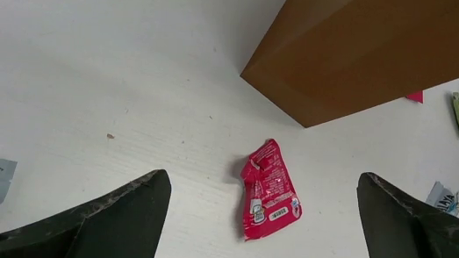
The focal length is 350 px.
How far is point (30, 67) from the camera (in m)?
0.301
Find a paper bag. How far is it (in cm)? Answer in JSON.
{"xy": [395, 23], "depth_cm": 26.5}
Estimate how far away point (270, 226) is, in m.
0.390
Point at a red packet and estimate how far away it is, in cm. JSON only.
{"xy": [268, 189], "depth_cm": 40.1}
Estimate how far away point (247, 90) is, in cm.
41.8
